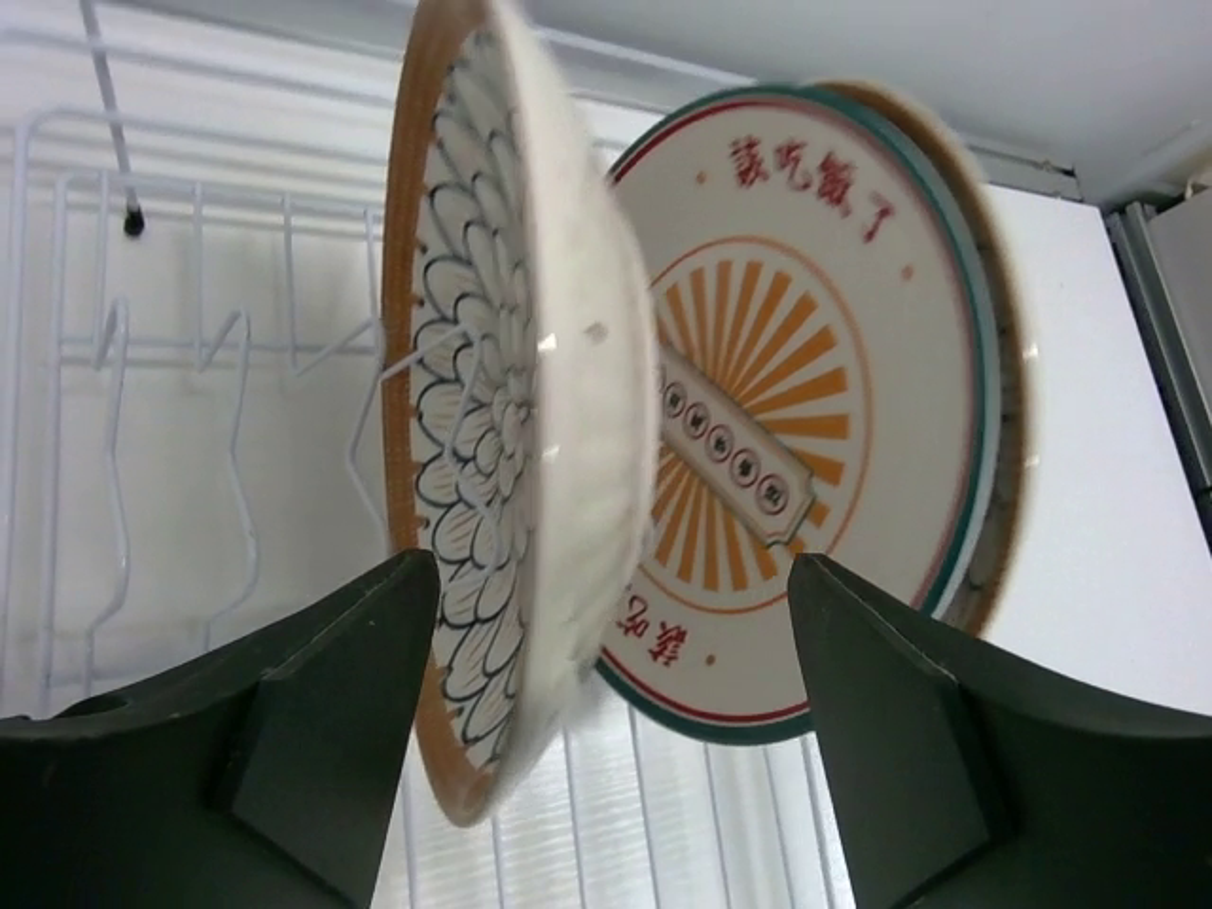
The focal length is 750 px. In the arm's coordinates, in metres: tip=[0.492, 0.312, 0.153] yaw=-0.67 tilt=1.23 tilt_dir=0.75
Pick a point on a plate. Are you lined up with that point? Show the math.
Plate: at (565, 506)
Going straight down, the gripper lands at: (605, 571)
Gap right in the picture ≈ -0.020 m
Gap up in the picture ≈ 0.003 m
Picture right, in the arm's axes = (cos(yaw), sin(yaw)) = (cos(-0.67), sin(-0.67)) = (0.784, -0.621)
Picture up, in the arm's axes = (-sin(yaw), cos(yaw)) = (0.621, 0.784)
Move = gap right · picture right + gap up · picture up = -0.020 · (0.784, -0.621) + 0.003 · (0.621, 0.784) = (-0.014, 0.015) m
New position = tip + move = (0.492, 0.312) + (-0.014, 0.015) = (0.478, 0.327) m
Distance to move = √((-0.014)² + 0.015²) = 0.021 m
Lined up (within 0.02 m)? 0.021 ≥ 0.02, so no
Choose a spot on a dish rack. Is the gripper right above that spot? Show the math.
Dish rack: at (192, 349)
Going straight down, the gripper lands at: (605, 571)
Gap right in the picture ≈ -0.106 m
Gap up in the picture ≈ 0.108 m
Picture right, in the arm's axes = (cos(yaw), sin(yaw)) = (cos(-0.67), sin(-0.67)) = (0.784, -0.621)
Picture up, in the arm's axes = (-sin(yaw), cos(yaw)) = (0.621, 0.784)
Move = gap right · picture right + gap up · picture up = -0.106 · (0.784, -0.621) + 0.108 · (0.621, 0.784) = (-0.016, 0.150) m
New position = tip + move = (0.492, 0.312) + (-0.016, 0.150) = (0.476, 0.462) m
Distance to move = √((-0.016)² + 0.150²) = 0.151 m
Lined up (within 0.02 m)? 0.151 ≥ 0.02, so no
